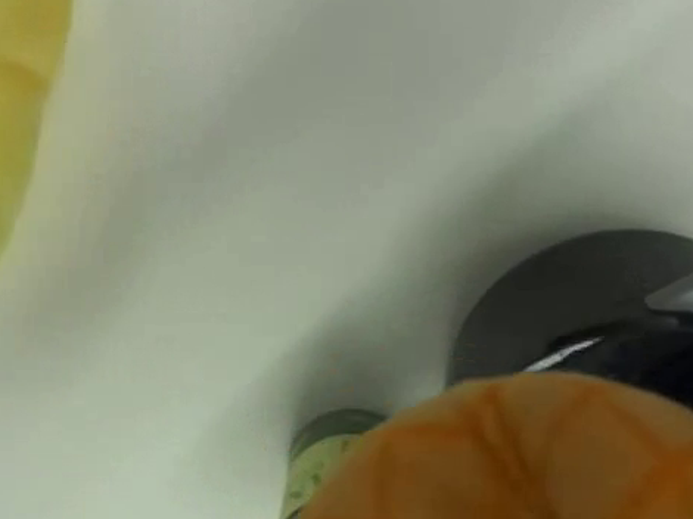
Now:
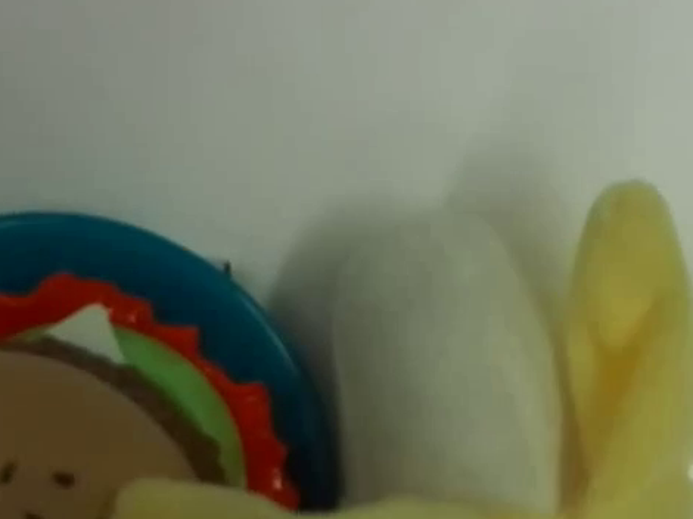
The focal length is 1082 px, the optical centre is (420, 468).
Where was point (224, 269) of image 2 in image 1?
out of view
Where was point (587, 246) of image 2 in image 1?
out of view
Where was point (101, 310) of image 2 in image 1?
out of view
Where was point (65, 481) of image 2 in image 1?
out of view
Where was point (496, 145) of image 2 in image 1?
out of view
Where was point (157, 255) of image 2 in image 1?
out of view
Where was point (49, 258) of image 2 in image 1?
out of view
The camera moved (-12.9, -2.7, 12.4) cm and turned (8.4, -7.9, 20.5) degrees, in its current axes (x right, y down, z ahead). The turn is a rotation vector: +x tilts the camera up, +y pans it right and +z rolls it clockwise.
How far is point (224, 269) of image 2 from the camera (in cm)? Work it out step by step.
Same point in image 1: out of view, so can't triangulate
Depth by eye: about 20.3 cm
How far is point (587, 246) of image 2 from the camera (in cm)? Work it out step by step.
Same point in image 1: out of view, so can't triangulate
Depth by eye: about 16.9 cm
